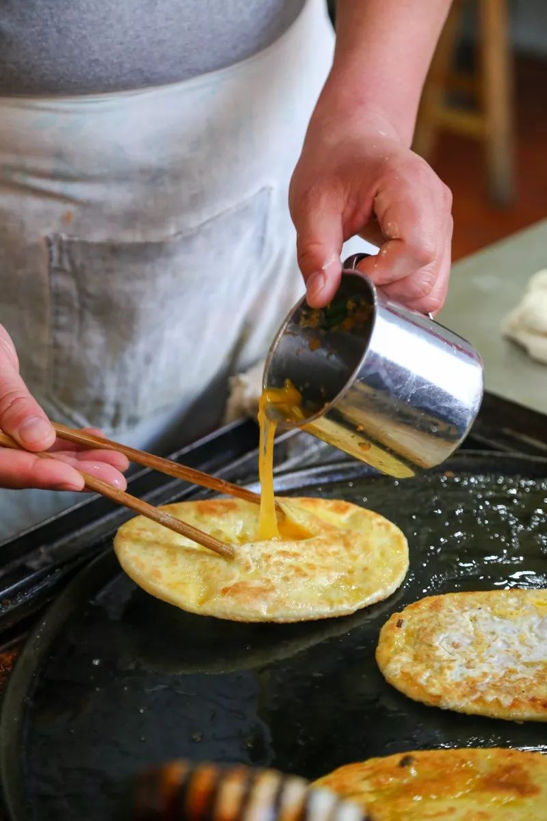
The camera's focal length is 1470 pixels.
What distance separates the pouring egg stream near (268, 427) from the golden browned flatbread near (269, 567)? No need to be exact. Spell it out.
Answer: Eighty-eight millimetres.
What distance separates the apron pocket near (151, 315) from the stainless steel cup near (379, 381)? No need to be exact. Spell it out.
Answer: Two hundred eighty-four millimetres.
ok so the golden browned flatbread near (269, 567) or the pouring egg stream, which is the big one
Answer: The golden browned flatbread.
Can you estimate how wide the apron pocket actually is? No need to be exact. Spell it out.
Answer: One hundred ninety-seven millimetres.
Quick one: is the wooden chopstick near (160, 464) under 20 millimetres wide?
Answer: Yep.
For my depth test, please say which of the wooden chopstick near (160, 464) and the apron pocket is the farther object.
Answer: The apron pocket.
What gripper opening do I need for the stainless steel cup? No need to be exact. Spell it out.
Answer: Eighty-two millimetres.
